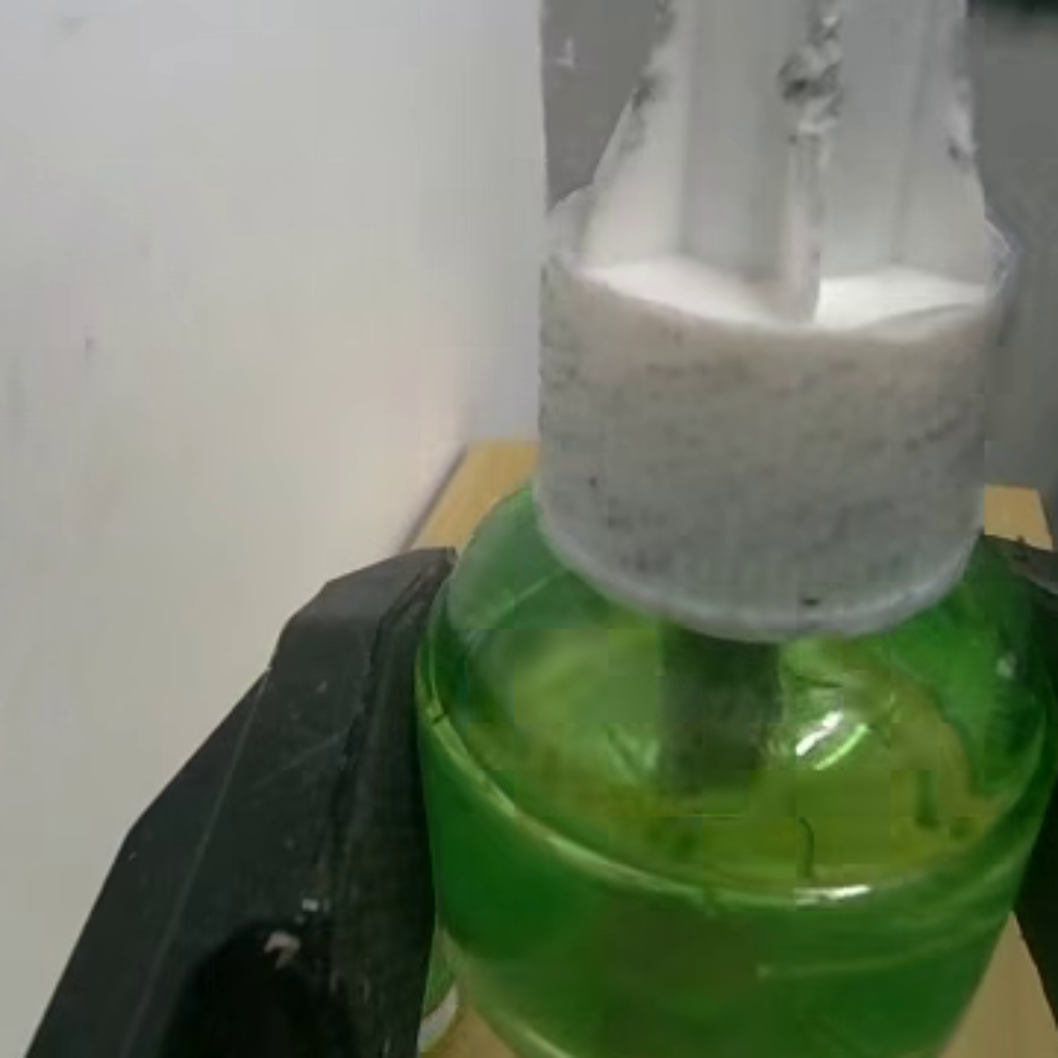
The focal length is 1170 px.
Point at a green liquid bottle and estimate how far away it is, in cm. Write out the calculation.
Location: (730, 868)
Endpoints: (427, 794), (1023, 863)
Apparent size = √((1023 - 427)² + (863 - 794)²) = 600 px
Actual size ≈ 3.6 cm
Distance from the camera = focal length × actual size / apparent size = 1170 × 3.6 / 600 = 7.0 cm
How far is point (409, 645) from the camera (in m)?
0.076
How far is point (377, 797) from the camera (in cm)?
6.6
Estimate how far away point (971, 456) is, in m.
0.062
